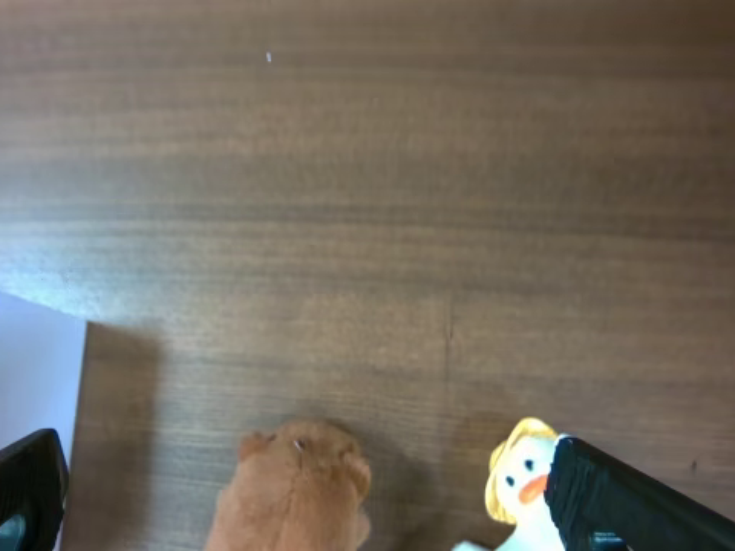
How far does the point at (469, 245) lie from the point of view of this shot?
33.3 cm
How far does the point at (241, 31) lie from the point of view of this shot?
39.0 cm
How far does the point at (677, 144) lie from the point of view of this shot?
34.8 cm
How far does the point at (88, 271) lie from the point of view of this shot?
33.6 cm
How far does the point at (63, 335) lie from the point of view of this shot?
29.7 cm
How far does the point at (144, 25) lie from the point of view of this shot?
39.6 cm
